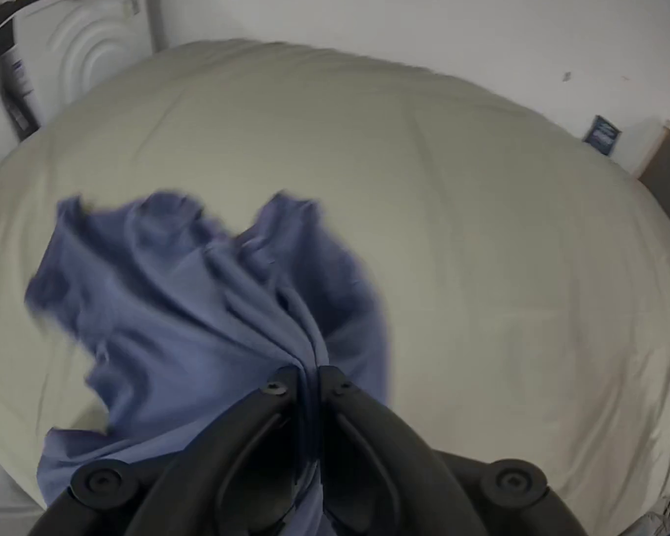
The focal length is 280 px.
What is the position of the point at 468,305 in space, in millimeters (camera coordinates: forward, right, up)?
(266, 137, -39)

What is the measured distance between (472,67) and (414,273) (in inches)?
36.29

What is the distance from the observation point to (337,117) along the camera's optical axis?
424mm

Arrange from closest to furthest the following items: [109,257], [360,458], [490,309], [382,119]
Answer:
1. [360,458]
2. [109,257]
3. [490,309]
4. [382,119]

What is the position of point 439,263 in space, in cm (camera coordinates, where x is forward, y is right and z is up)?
(28.8, 11.2, 0.3)

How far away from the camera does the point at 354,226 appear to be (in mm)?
299

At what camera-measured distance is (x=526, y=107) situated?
30.68 inches

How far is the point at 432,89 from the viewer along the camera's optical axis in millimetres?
592

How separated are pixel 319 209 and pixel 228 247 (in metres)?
0.113

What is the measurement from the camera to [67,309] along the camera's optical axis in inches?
7.25

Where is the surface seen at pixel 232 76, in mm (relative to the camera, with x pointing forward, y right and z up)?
(501, -223, 433)

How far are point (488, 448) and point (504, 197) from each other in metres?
0.343

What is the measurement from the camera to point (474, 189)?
0.368 meters

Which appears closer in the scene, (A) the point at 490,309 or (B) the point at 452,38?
(A) the point at 490,309

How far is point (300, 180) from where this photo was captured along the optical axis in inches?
12.92

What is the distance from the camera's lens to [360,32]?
720 mm

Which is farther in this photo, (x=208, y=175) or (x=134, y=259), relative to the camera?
(x=208, y=175)

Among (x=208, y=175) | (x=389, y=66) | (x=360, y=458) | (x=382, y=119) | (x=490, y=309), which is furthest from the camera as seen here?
(x=389, y=66)

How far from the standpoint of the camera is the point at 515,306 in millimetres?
273

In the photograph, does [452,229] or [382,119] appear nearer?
[452,229]

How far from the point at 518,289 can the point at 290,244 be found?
10.40 inches

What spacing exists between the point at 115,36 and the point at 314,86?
79.1cm

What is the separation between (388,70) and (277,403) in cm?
81.5
